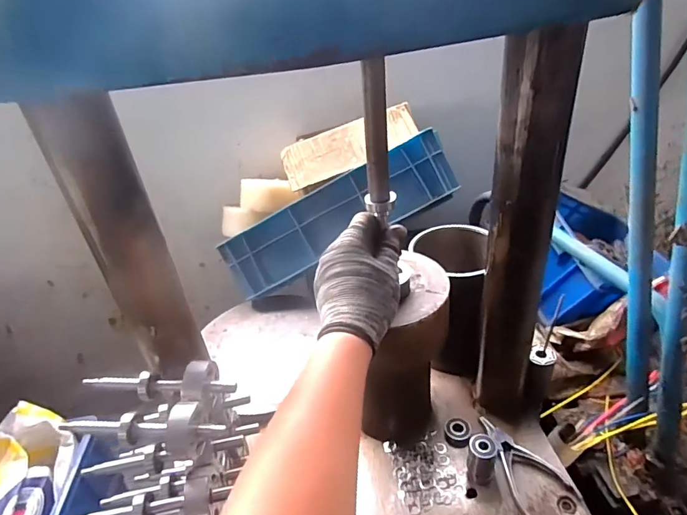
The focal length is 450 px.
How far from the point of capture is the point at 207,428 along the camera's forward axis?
1.367ft

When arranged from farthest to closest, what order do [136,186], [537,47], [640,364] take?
[640,364] → [136,186] → [537,47]

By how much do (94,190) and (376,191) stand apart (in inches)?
10.04

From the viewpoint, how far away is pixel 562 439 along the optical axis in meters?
0.63

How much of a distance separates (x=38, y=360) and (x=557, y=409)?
1.25 metres

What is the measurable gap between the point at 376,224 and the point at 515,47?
0.20 m

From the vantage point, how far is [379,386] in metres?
0.56

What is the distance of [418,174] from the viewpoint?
74.8cm

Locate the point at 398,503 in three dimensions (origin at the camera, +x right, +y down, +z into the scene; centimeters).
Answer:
(6.4, 28.9, 52.1)

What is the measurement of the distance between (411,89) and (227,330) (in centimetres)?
59.6

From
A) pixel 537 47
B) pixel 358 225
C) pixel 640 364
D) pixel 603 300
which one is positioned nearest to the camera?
pixel 537 47

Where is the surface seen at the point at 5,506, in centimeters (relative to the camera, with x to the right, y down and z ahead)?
(-56.5, 41.7, 74.4)

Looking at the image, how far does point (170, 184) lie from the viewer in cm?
101.5

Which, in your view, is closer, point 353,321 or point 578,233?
point 353,321

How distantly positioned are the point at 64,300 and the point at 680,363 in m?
1.28

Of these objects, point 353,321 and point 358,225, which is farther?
point 358,225

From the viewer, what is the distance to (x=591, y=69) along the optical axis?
949mm

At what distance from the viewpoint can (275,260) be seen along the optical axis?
798 mm

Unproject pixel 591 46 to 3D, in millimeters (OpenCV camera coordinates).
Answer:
(516, -438, 931)

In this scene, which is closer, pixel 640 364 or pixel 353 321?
pixel 353 321

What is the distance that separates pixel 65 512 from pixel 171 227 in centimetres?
58.8

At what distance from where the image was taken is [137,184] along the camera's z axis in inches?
15.85

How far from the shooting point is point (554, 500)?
0.51 m
